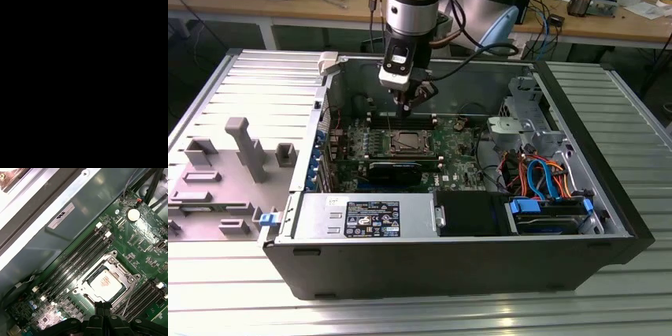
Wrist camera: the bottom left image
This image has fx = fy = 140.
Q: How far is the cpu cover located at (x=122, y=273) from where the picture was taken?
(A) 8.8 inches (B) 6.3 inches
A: A
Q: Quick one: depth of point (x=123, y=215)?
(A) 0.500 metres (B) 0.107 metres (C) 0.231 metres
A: C
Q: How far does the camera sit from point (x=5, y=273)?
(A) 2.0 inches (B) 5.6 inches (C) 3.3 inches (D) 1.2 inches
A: B
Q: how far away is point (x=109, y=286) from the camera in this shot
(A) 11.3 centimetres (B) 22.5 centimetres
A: B
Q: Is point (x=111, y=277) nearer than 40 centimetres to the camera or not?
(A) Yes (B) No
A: A
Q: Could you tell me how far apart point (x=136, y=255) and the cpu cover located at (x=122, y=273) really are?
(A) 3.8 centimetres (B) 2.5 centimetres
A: A
